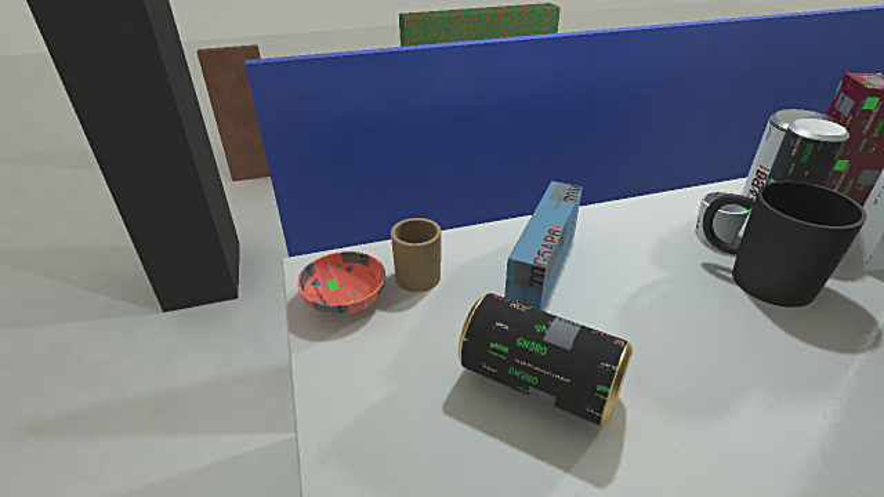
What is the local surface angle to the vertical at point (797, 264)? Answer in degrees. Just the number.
3
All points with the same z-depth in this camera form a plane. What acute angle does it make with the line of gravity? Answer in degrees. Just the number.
36
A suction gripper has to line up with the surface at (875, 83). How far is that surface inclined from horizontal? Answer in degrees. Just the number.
2
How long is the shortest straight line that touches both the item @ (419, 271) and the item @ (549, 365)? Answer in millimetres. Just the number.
84
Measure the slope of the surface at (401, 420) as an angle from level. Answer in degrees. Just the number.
0
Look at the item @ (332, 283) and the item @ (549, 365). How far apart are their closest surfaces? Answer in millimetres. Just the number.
103
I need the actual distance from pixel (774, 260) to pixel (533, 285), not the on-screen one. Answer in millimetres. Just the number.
227
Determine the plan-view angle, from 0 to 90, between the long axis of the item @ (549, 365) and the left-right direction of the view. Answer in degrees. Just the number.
30
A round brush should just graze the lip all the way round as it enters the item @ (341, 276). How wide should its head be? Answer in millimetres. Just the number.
80
